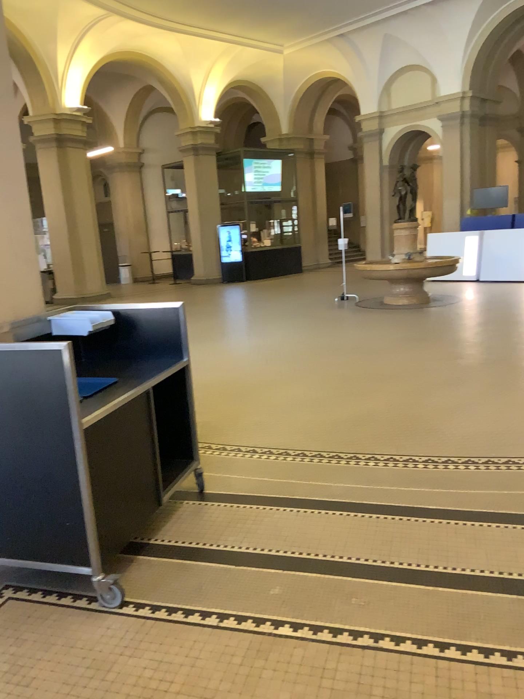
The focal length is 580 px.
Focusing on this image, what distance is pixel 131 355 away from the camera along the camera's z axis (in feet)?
11.7

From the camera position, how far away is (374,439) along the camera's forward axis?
13.9 ft

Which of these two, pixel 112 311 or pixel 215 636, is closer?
pixel 215 636

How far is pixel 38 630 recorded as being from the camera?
243cm

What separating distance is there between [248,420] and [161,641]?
8.38 ft

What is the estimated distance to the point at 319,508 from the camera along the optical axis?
331 cm

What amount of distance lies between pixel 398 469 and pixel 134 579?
5.98ft

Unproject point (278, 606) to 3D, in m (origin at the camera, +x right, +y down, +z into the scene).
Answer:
(0.07, 1.11, 2.44)

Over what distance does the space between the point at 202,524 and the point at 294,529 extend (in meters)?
0.51

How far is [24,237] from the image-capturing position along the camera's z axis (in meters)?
3.37

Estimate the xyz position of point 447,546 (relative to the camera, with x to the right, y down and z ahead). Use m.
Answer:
(0.90, 0.99, 2.81)

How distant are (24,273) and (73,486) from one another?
1.47m

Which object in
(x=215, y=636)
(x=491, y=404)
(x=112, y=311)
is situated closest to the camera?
(x=215, y=636)

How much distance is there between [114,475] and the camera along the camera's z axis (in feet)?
8.89

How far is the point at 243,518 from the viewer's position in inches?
127

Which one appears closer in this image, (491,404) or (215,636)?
(215,636)

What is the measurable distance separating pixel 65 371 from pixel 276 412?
2767mm

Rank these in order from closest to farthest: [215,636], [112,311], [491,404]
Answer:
[215,636] → [112,311] → [491,404]

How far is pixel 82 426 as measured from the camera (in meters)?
2.44

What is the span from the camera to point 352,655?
2.12 metres

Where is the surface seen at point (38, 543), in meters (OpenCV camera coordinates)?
(-1.01, 0.91, 2.62)

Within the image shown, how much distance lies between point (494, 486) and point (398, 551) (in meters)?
0.93
